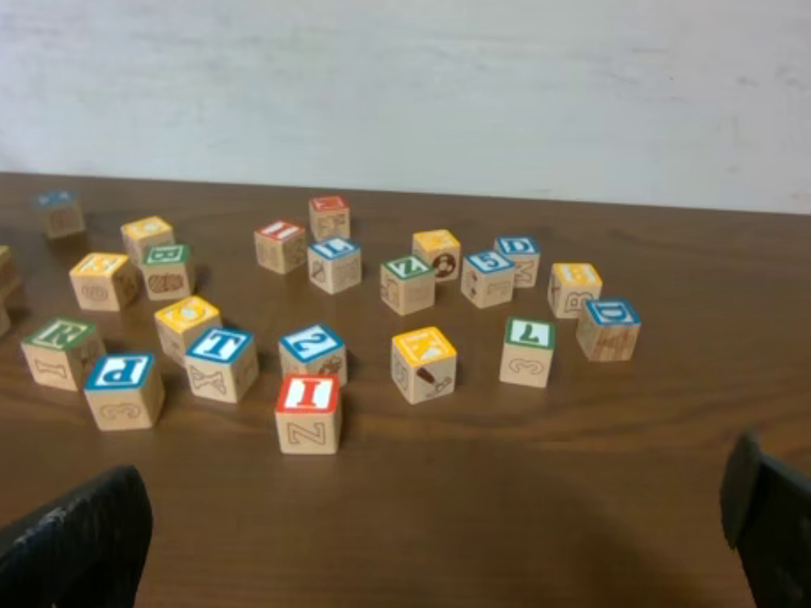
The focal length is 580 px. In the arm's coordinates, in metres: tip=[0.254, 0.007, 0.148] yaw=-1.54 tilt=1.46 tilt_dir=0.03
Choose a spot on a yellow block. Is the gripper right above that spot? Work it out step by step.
Yellow block: at (424, 345)
Where the gripper would land: below the picture
Offset right in the picture ~ 0.000 m
Offset up in the picture ~ 0.214 m
Picture right, in the arm's axes = (cos(yaw), sin(yaw)) = (cos(-1.54), sin(-1.54)) = (0.031, -1.000)
Picture up, in the arm's axes = (-sin(yaw), cos(yaw)) = (1.000, 0.031)
Move = offset right * picture right + offset up * picture up = 0.000 * (0.031, -1.000) + 0.214 * (1.000, 0.031) = (0.214, 0.007) m
Target = tip + move = (0.254, 0.007) + (0.214, 0.007) = (0.468, 0.014) m
Length of the move = sqrt(0.214**2 + 0.007**2) = 0.214 m
Lined up (within 0.02 m)? 0.214 >= 0.02, so no
